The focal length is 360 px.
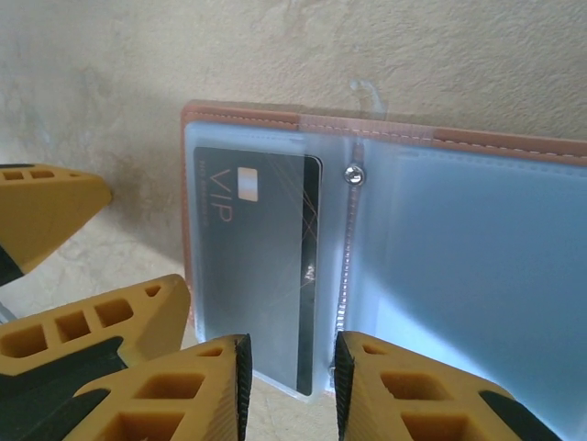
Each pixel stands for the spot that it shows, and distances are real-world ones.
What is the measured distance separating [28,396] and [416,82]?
0.13 m

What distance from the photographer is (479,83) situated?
0.09 metres

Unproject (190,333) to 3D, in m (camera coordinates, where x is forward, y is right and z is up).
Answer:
(0.191, -0.053, -0.061)

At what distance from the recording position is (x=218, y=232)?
137mm

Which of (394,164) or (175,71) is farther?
(175,71)

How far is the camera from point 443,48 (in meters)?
0.09

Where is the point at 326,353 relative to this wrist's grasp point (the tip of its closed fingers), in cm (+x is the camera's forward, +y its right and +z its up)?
(3.3, 1.2, -1.3)

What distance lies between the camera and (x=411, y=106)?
99 mm

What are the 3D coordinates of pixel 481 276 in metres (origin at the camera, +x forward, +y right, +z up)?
(0.090, 0.048, -0.015)

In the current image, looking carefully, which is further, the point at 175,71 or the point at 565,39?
the point at 175,71

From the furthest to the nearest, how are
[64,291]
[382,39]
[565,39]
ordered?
[64,291], [382,39], [565,39]

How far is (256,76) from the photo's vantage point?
0.13 meters

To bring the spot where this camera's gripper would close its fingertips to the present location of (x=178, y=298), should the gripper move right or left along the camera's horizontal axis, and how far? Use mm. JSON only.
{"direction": "left", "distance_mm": 42}

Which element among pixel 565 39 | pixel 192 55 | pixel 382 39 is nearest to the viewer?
pixel 565 39

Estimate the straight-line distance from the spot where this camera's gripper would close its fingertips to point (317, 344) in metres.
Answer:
0.04

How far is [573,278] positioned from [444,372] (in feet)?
0.13

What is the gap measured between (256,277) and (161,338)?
0.04 m

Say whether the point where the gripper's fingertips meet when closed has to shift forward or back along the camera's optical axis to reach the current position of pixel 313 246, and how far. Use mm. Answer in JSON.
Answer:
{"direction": "forward", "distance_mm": 22}

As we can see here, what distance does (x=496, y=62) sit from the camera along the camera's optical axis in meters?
0.09

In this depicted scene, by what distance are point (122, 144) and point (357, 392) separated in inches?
6.61

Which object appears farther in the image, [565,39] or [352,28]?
[352,28]

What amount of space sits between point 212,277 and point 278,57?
0.281 ft

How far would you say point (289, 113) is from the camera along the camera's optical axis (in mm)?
122

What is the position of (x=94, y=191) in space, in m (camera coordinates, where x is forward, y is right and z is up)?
(0.196, -0.107, 0.015)

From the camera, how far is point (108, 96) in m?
0.18

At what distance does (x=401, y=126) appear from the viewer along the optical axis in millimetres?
100

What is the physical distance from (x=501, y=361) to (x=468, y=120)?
6.3cm
